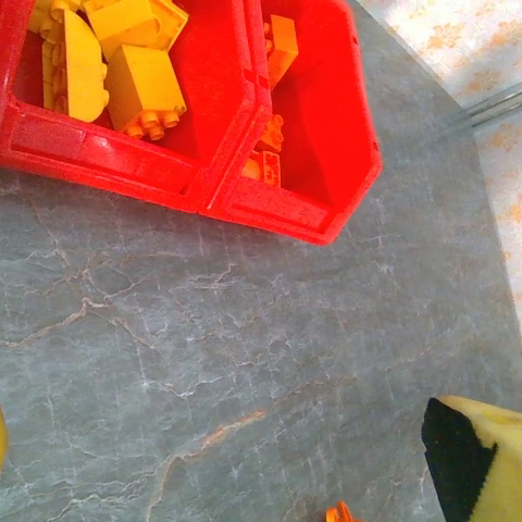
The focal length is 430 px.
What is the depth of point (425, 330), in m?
0.442
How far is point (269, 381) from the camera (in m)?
0.284
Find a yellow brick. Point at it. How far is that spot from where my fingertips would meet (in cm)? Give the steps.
Where the fingertips would meet: at (211, 420), depth ≈ 9.4 cm
Yellow brick: at (147, 103), depth ≈ 23.1 cm
Forward = object depth - fingertip depth = 23.1 - 9.4 = 13.7 cm
Right of the fingertips ≈ -3.3 cm
Down from the fingertips ≈ -12.0 cm
Total distance = sqrt(forward^2 + right^2 + down^2) = sqrt(13.7^2 + (-3.3)^2 + (-12.0)^2) = 18.5 cm
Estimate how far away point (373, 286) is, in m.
0.397
